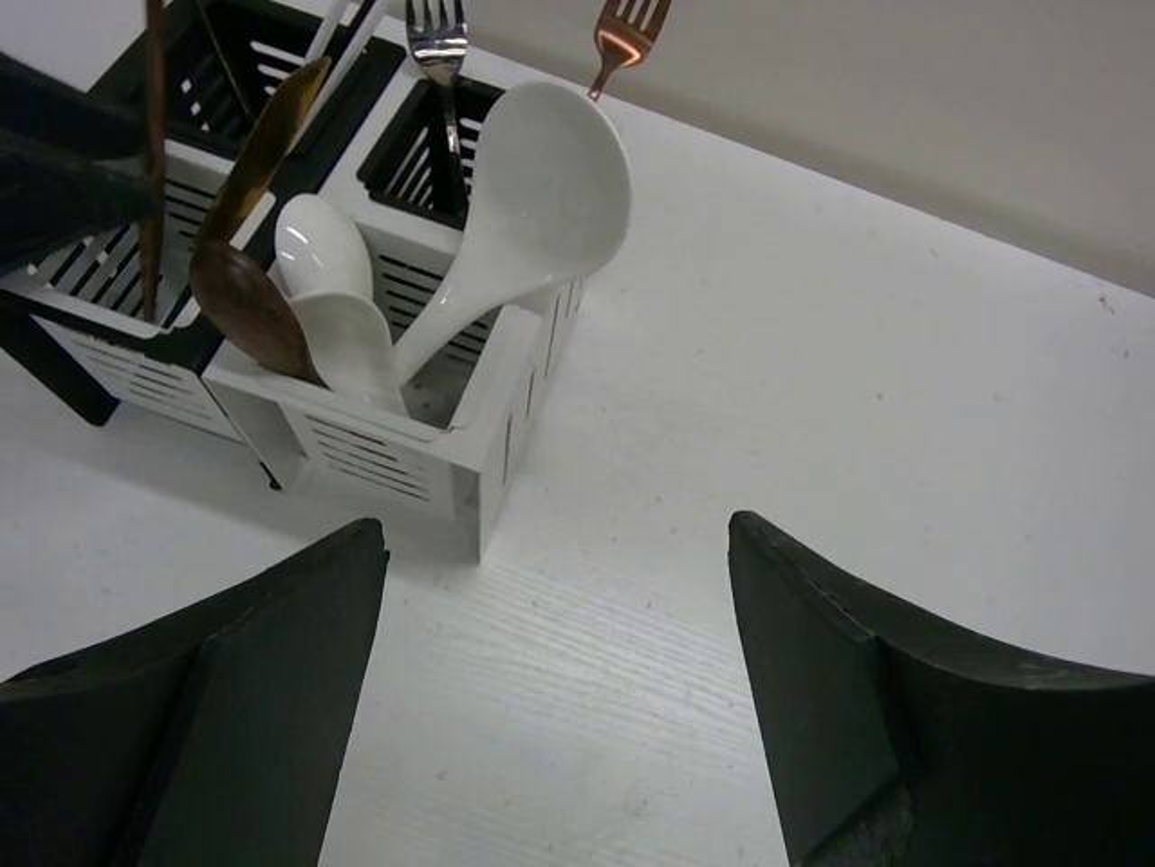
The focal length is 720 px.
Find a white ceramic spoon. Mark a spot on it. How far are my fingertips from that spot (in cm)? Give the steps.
Where the fingertips would meet: pixel (555, 531), depth ~ 14.9 cm
White ceramic spoon: pixel (322, 257), depth ~ 26.8 cm
Ahead = object depth - fingertip depth = 26.8 - 14.9 = 11.9 cm
Right of the fingertips ~ -9.3 cm
Down from the fingertips ~ -8.8 cm
Total distance = sqrt(ahead**2 + right**2 + down**2) = sqrt(11.9**2 + (-9.3)**2 + (-8.8)**2) = 17.5 cm
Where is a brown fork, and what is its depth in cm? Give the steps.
Location: (627, 27)
Edges: (594, 35), (646, 55)
Apparent span = sqrt((646 - 594)**2 + (55 - 35)**2) = 56 px
Actual span ~ 2.4 cm
Depth = focal length * actual span / apparent span = 720 * 2.4 / 56 = 30.9 cm
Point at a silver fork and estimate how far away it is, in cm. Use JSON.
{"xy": [439, 44], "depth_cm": 31.4}
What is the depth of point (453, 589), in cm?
36.3
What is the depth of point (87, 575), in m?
0.339
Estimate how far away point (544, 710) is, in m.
0.346
